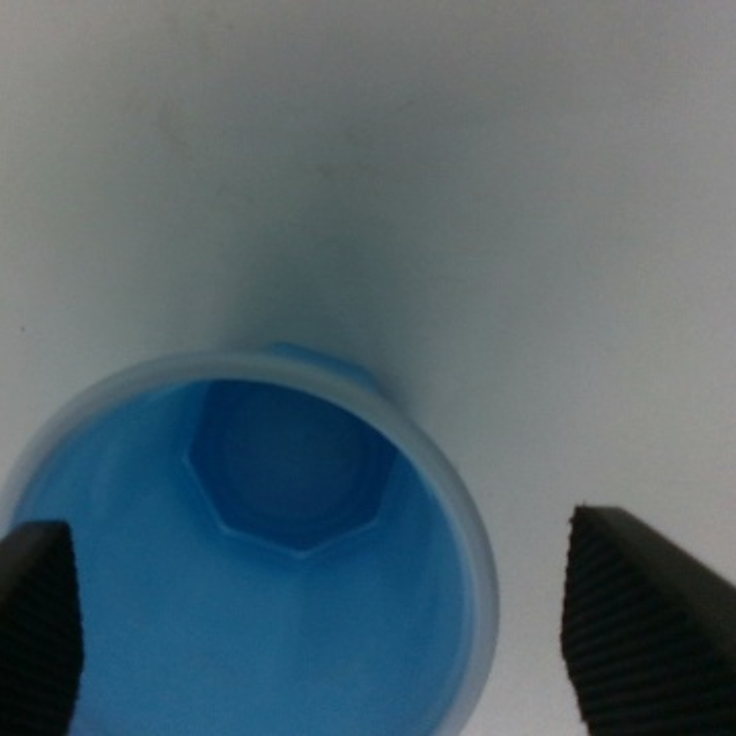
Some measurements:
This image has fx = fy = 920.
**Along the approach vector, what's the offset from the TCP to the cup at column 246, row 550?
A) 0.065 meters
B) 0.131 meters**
A

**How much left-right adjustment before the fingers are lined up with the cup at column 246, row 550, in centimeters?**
left by 1.4 centimeters

